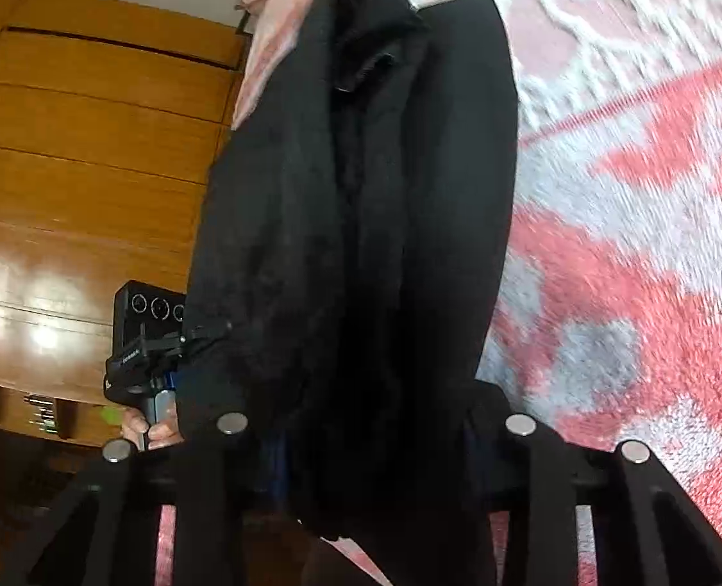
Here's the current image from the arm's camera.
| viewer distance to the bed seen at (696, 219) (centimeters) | 9.5 |
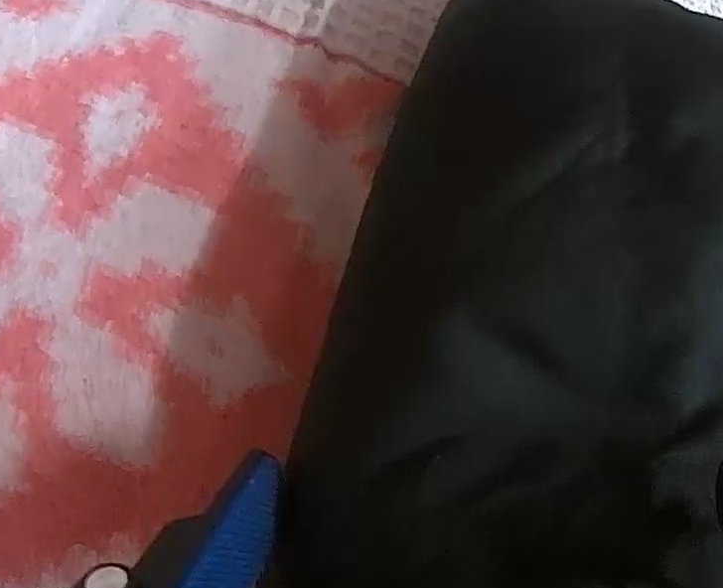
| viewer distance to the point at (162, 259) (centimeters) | 17.5 |
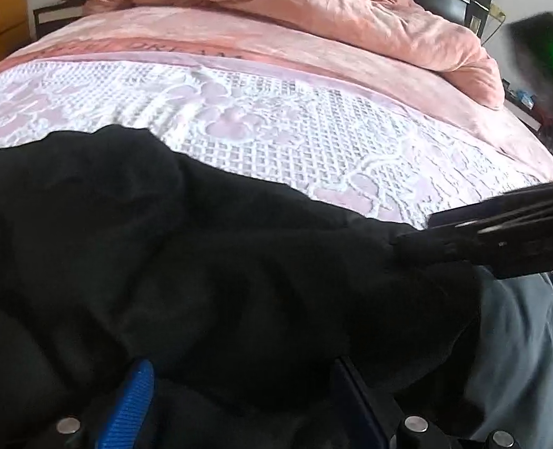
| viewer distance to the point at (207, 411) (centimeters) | 11.0 |
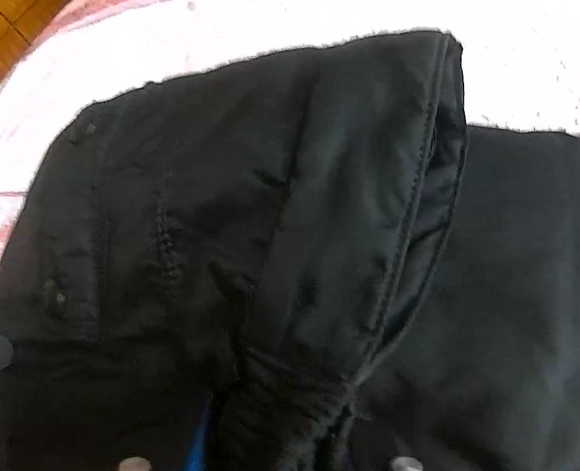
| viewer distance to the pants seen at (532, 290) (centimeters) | 11.6 |
